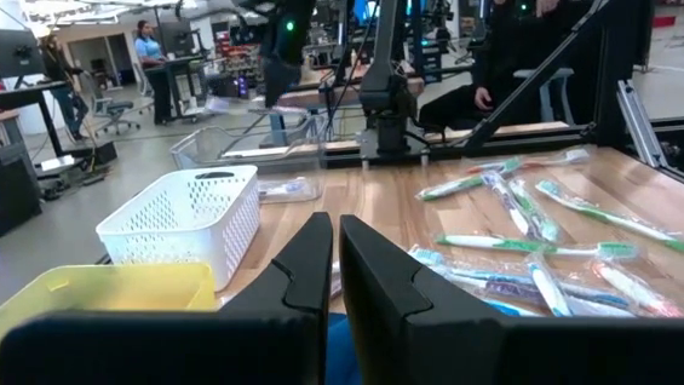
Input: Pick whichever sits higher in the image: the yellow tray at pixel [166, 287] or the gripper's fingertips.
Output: the gripper's fingertips
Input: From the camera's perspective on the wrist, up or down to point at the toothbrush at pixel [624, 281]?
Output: down
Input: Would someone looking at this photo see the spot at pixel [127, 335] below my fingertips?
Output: yes
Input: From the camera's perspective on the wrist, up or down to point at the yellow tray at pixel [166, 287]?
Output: down
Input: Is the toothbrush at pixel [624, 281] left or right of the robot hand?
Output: right
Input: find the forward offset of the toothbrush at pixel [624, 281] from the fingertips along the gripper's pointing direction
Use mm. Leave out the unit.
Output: 207
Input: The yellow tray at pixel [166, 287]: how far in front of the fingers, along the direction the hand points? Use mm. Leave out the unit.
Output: 231
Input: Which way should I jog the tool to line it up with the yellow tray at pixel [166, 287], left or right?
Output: left
